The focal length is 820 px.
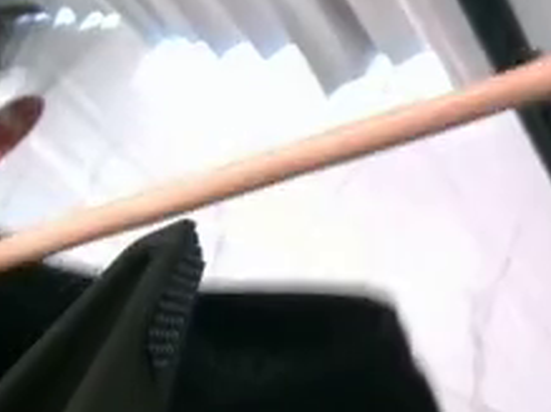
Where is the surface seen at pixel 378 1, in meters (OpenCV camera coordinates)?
(0.273, -0.528, 2.124)

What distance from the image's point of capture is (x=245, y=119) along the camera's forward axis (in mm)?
2327

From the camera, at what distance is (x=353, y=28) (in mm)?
2236

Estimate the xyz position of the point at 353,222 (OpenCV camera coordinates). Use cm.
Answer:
(17.3, 3.6, 176.2)

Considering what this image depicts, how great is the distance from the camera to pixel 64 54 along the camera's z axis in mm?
3479

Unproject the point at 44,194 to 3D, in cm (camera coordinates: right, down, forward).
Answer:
(-69.1, -2.8, 269.5)

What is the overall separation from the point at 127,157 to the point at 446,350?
4.737 ft

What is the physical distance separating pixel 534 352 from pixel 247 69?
149.0cm

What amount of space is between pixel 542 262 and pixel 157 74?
177.7 cm

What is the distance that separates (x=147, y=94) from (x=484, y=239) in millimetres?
1576

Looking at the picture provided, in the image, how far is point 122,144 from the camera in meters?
2.63

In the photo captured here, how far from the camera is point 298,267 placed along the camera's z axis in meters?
1.75

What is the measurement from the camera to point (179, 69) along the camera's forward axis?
2.77 m

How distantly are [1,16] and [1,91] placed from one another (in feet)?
2.27

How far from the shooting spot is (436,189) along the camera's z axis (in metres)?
1.67

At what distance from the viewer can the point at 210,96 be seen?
8.327ft

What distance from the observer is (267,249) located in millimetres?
1865
